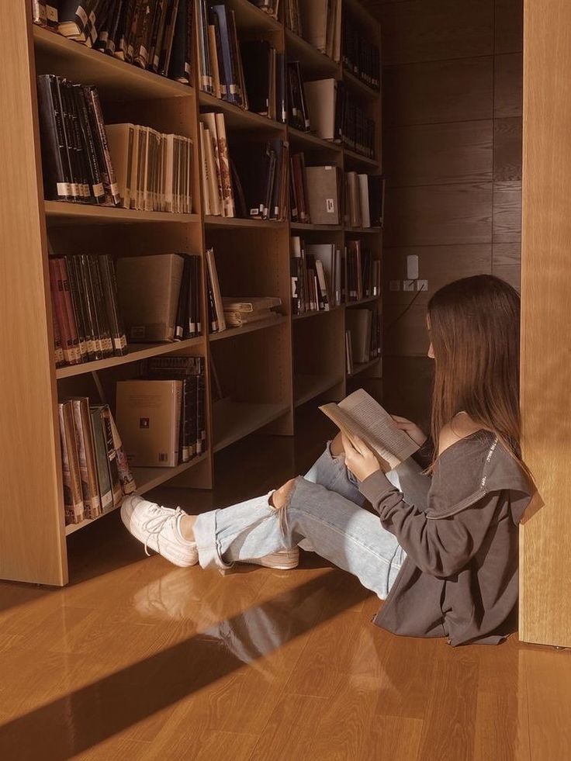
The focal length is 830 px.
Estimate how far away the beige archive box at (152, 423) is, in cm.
280.1
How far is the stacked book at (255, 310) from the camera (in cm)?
338.1
